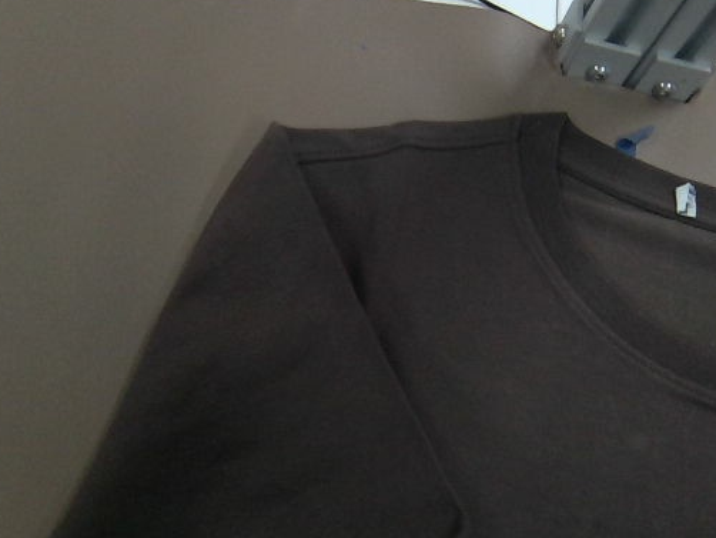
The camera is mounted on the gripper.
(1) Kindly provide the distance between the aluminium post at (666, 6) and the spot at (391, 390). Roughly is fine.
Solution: roughly 20 centimetres
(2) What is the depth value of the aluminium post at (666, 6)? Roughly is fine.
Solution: roughly 28 centimetres
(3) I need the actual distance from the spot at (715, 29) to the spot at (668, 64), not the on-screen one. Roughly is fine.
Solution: roughly 2 centimetres
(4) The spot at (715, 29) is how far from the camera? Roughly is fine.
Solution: roughly 28 centimetres
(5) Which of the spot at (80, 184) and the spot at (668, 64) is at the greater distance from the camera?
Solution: the spot at (668, 64)
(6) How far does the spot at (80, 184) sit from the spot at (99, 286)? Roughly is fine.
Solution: roughly 4 centimetres
